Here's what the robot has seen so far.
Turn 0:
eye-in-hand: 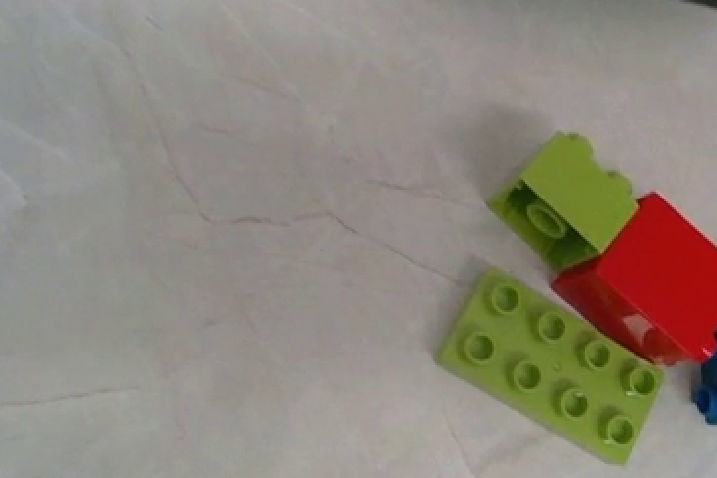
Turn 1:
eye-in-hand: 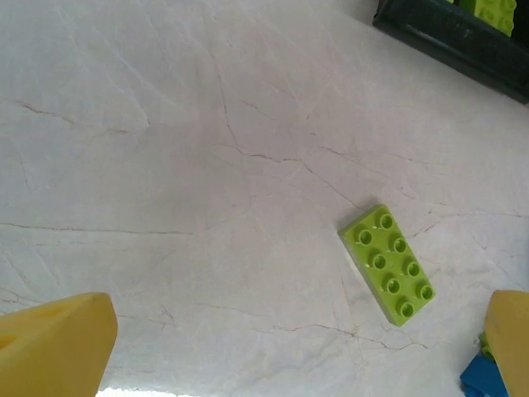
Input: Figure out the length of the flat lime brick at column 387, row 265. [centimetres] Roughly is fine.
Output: 6
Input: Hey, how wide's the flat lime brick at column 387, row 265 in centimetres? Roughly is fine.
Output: 3
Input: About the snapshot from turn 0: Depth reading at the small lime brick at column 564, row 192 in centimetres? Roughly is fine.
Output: 21
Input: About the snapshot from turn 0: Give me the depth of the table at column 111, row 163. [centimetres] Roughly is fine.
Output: 22
